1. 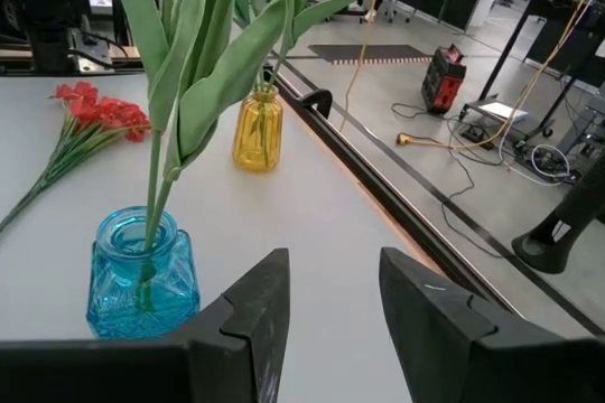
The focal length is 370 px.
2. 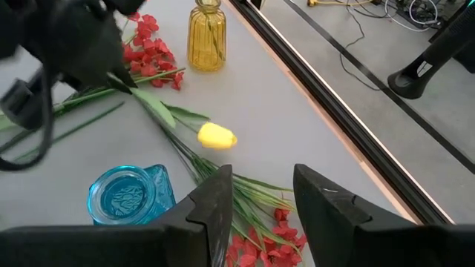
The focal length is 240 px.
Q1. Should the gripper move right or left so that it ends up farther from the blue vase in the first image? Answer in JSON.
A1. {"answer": "right"}

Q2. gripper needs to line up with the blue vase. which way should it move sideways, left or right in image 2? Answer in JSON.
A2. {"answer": "left"}

